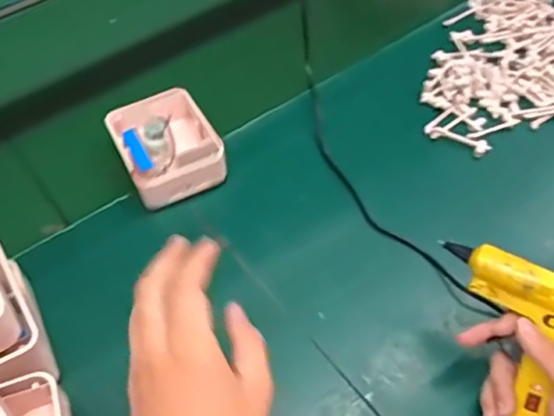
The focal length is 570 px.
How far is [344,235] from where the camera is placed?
0.606 metres

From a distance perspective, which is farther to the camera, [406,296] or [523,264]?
[406,296]

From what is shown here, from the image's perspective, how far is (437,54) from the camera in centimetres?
76.2

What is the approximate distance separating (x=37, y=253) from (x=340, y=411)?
1.144 ft

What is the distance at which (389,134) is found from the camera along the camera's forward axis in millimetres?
685

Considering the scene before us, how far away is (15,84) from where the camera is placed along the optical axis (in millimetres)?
809

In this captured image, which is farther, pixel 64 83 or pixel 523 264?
pixel 64 83

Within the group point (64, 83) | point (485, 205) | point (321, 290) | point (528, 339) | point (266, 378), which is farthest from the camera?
point (64, 83)

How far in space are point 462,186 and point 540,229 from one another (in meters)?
0.095

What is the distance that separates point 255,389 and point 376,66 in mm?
515

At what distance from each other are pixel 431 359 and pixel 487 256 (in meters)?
0.125

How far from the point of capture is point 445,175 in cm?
65.1

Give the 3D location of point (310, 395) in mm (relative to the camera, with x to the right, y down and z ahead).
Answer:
(31, 169, 502)

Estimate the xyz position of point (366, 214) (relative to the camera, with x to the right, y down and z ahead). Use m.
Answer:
(0.097, 0.008, 0.620)

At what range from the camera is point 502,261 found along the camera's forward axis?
46.3 cm

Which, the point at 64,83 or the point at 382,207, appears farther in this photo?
the point at 64,83

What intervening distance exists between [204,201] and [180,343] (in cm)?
28.9

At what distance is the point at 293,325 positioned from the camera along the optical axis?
53.6cm

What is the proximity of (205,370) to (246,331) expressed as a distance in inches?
2.01

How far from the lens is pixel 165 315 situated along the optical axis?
0.359 meters

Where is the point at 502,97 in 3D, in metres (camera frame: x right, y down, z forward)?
(0.279, -0.135, 0.714)

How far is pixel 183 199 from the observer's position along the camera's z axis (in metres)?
0.626

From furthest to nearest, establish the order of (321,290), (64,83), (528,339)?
(64,83) → (321,290) → (528,339)
